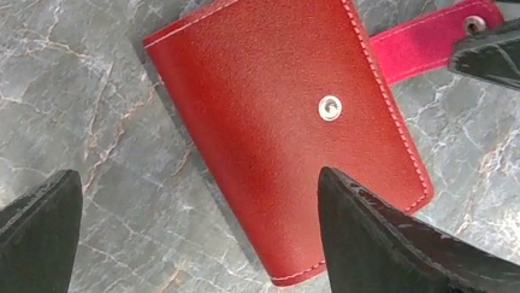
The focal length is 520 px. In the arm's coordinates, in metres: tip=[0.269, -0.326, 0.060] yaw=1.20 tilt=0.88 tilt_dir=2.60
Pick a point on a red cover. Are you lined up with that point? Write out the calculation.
Red cover: pixel (265, 54)
Spot straight below the gripper: (172, 164)
Gap right in the image: about 0.031 m
Gap up in the image: about 0.040 m
Image right, in the arm's axes = (cos(yaw), sin(yaw)) = (cos(1.20), sin(1.20)) = (0.362, 0.932)
Image up, in the arm's axes = (-sin(yaw), cos(yaw)) = (-0.932, 0.362)
Move = gap right * image right + gap up * image up = 0.031 * (0.362, 0.932) + 0.040 * (-0.932, 0.362) = (-0.026, 0.043) m
New position = tip + move = (0.269, -0.326) + (-0.026, 0.043) = (0.243, -0.283) m
Length of the move = sqrt((-0.026)^2 + 0.043^2) = 0.050 m
Lined up (within 0.02 m)? 0.050 >= 0.02, so no
